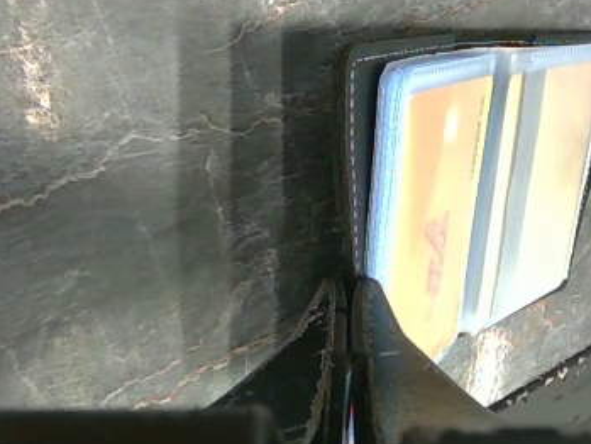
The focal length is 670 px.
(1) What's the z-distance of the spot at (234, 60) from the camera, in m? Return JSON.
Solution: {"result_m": 0.144}
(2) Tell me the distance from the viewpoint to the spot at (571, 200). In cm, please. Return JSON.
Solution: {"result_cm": 23.5}
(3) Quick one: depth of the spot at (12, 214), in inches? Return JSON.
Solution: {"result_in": 5.0}
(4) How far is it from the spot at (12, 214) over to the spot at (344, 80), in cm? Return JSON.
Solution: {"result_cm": 7.6}
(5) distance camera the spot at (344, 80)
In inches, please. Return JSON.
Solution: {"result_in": 6.1}
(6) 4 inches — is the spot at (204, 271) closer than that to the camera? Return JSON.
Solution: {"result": false}
